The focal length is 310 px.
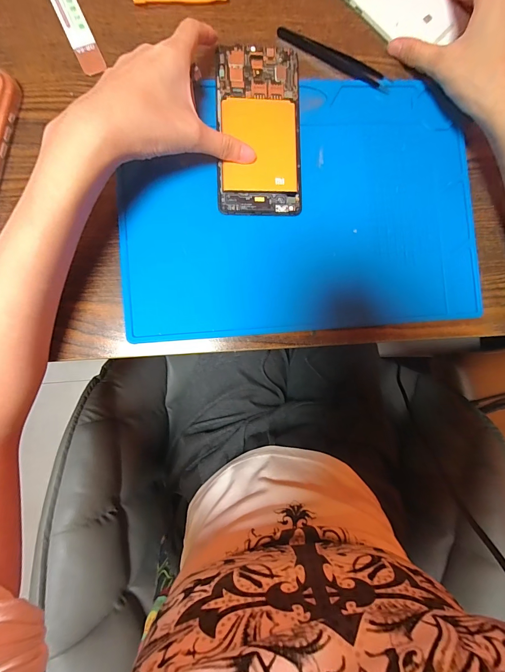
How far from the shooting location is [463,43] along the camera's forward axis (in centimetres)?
25.6

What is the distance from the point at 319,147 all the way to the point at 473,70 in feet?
0.424

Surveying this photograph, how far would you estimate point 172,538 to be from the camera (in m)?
0.435

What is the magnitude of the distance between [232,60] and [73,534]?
546 mm

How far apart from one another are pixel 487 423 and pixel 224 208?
0.558 meters

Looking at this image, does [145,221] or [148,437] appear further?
[148,437]

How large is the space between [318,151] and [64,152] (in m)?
0.207

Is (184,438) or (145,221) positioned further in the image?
(184,438)

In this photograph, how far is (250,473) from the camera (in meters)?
0.413

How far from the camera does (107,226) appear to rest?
269mm

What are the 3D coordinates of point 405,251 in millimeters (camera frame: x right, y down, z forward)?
(141, -78, 291)

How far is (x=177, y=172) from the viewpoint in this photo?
0.276m

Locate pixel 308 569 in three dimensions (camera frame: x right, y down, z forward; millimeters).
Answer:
(45, 187, 253)

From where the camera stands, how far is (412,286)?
29.0 centimetres

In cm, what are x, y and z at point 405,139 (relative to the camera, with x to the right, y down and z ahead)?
(14.3, -18.4, 29.4)

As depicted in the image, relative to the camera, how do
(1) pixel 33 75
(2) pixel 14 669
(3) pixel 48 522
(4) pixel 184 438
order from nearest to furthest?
1. (2) pixel 14 669
2. (1) pixel 33 75
3. (3) pixel 48 522
4. (4) pixel 184 438

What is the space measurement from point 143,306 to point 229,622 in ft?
0.794

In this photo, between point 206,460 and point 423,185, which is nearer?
point 423,185

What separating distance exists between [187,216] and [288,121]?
0.400 feet

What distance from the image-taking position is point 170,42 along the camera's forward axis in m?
0.222

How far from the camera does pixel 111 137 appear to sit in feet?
0.643

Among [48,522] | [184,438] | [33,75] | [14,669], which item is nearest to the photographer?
[14,669]

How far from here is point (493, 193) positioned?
1.001 feet
